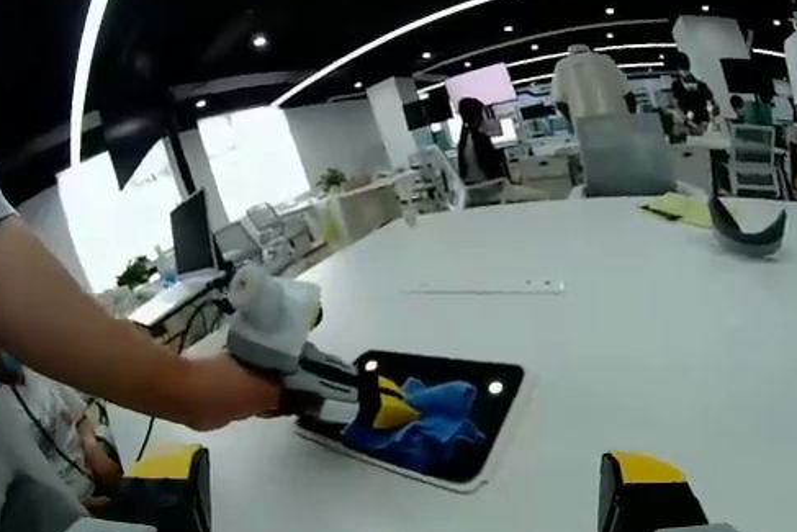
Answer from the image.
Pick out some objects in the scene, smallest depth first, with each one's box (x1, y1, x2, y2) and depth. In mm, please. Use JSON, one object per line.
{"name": "blue cloth", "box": [342, 378, 486, 473], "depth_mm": 278}
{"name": "black computer monitor", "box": [170, 190, 219, 275], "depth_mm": 898}
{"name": "gray office chair", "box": [576, 113, 678, 196], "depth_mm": 1180}
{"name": "green potted plant", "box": [116, 255, 155, 290], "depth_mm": 2389}
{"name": "gray office chair", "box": [214, 221, 262, 265], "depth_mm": 3297}
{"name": "black computer monitor", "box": [424, 92, 453, 123], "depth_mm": 3574}
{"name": "black computer monitor", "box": [403, 100, 429, 131], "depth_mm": 3684}
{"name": "green potted plant", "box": [317, 169, 347, 195], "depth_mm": 4421}
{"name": "black computer monitor", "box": [520, 103, 556, 119], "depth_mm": 5095}

